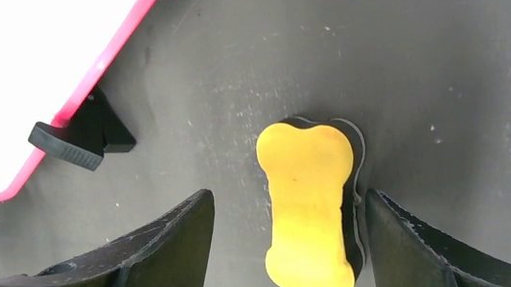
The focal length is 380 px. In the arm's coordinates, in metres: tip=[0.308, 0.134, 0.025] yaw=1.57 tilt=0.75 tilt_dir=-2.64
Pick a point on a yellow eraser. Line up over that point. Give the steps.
Yellow eraser: pixel (307, 162)
Where the gripper would land: (290, 197)
Offset right in the image ≈ 0.009 m
Offset up in the image ≈ 0.016 m
Image right, in the arm's axes = (cos(yaw), sin(yaw)) = (cos(1.57), sin(1.57)) = (0.001, 1.000)
Image up, in the arm's axes = (-sin(yaw), cos(yaw)) = (-1.000, 0.001)
Move = offset right * image right + offset up * image up = 0.009 * (0.001, 1.000) + 0.016 * (-1.000, 0.001) = (-0.016, 0.009) m
Target = tip + move = (0.308, 0.134) + (-0.016, 0.009) = (0.292, 0.143) m
Distance to move = sqrt((-0.016)^2 + 0.009^2) = 0.018 m
Lined up before the move (within 0.02 m)? 0.018 < 0.02, so yes
